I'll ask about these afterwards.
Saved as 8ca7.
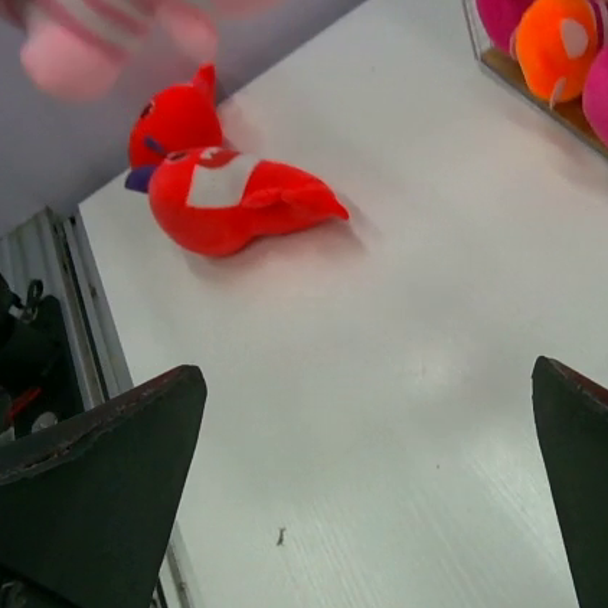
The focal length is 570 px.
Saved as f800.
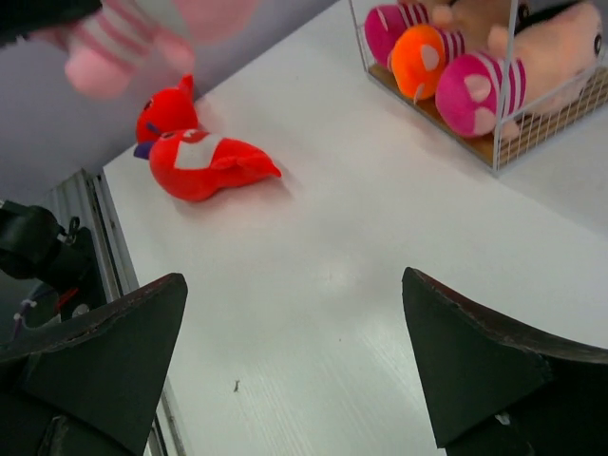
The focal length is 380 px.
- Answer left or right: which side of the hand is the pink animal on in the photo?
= left
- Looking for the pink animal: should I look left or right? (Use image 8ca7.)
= left
